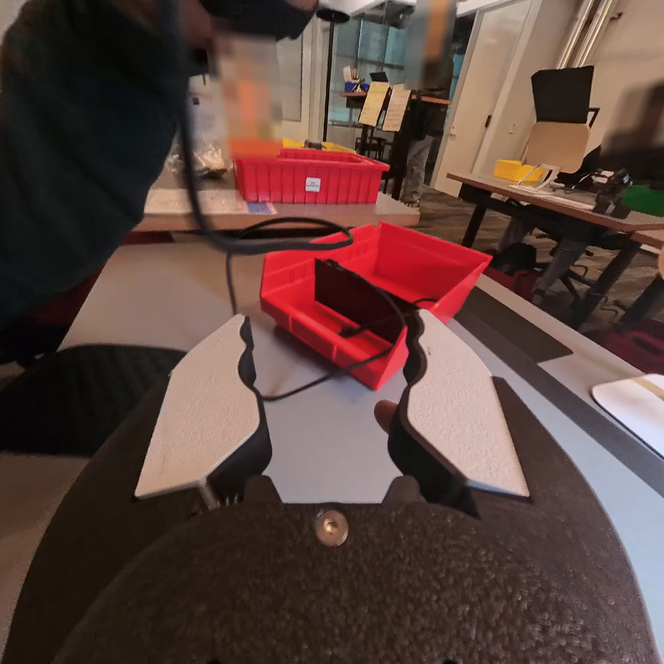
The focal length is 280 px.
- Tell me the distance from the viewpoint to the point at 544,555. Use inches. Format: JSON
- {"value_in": 1.9}
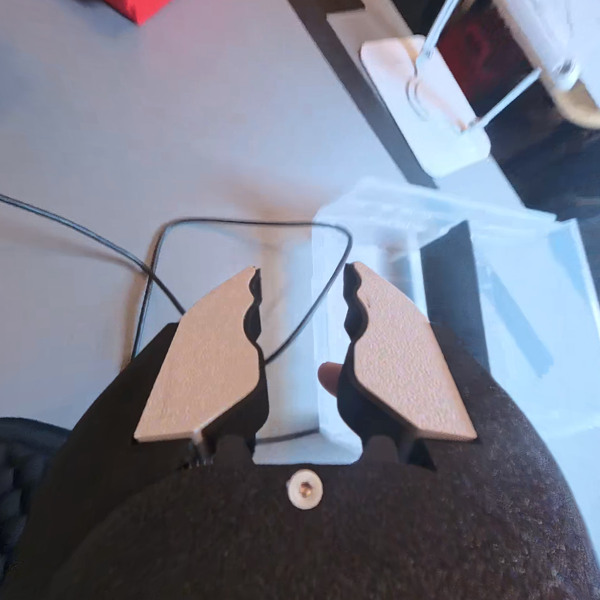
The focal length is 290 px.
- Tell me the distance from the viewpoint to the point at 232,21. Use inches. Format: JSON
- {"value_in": 13.3}
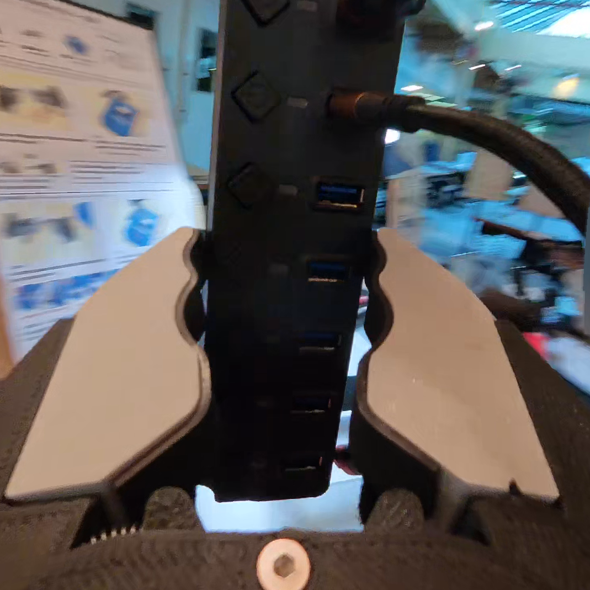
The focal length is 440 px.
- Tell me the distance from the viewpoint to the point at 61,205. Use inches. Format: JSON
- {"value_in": 20.7}
